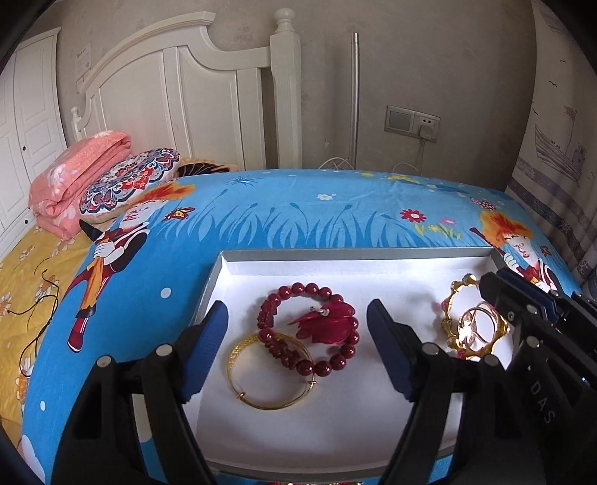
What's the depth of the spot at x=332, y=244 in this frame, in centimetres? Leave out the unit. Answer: 25.2
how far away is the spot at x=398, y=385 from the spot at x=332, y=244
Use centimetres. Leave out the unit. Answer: 19.2
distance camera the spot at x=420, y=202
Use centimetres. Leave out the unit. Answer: 32.1
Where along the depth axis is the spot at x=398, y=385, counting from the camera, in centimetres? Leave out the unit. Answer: 6.8
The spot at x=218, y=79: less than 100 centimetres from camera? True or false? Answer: True.
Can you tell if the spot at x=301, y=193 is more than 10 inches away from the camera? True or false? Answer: True.
